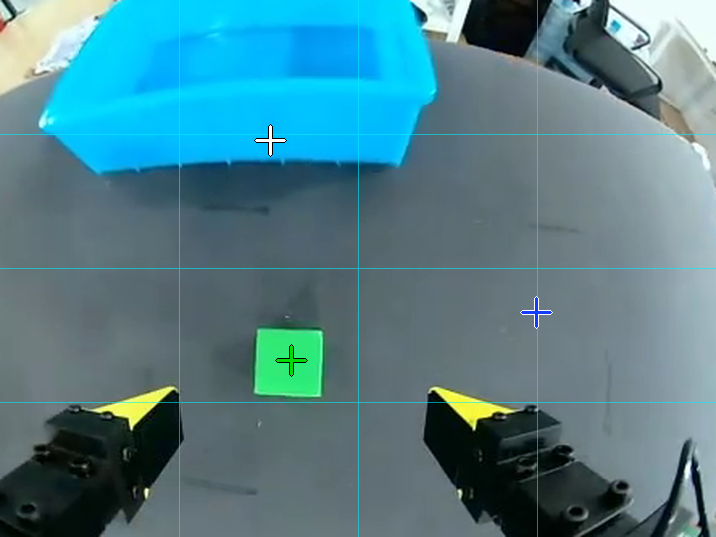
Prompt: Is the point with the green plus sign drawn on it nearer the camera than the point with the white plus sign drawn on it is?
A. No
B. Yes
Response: B.

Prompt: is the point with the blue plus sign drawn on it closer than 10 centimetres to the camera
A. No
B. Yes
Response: A.

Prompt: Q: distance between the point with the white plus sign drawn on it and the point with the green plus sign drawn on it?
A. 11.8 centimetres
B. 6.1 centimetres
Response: A.

